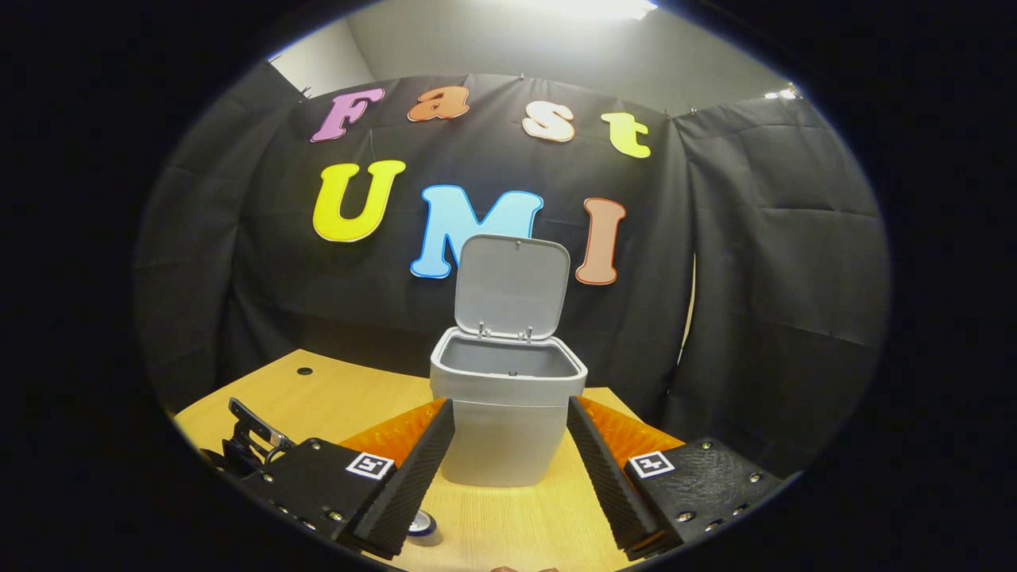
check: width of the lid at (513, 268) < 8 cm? No
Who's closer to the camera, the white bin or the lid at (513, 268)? The white bin
